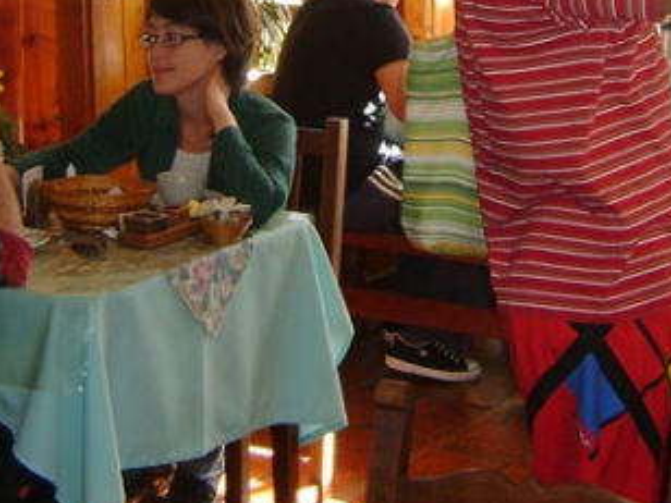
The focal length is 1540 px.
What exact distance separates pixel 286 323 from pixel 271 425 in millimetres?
206

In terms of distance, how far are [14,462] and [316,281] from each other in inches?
28.6

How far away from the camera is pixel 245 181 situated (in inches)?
119

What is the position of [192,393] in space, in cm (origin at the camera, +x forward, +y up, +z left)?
(277, -25, 26)

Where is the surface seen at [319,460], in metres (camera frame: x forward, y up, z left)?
(3.51, -0.47, 0.04)

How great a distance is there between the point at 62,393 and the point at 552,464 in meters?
0.89

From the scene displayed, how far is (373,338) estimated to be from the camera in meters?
5.02

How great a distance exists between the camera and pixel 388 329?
4.74 metres

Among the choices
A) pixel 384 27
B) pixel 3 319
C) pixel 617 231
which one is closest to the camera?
pixel 617 231

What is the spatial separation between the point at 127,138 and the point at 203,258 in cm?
72

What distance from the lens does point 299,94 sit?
4524 millimetres

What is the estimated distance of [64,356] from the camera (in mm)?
2490

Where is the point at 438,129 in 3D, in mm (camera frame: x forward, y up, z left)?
(2302, 182, -154)

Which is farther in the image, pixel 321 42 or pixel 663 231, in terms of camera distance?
pixel 321 42

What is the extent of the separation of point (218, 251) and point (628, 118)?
1.11 metres

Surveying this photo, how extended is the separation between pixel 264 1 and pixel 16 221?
4.04 m

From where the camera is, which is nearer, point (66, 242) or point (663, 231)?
point (663, 231)

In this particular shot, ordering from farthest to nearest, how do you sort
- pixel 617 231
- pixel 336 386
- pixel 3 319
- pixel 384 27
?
pixel 384 27 > pixel 336 386 > pixel 3 319 > pixel 617 231

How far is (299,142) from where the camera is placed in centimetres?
335

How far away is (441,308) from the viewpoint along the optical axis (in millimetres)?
4377

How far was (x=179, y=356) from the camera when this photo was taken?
8.91 ft

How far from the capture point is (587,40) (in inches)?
70.2
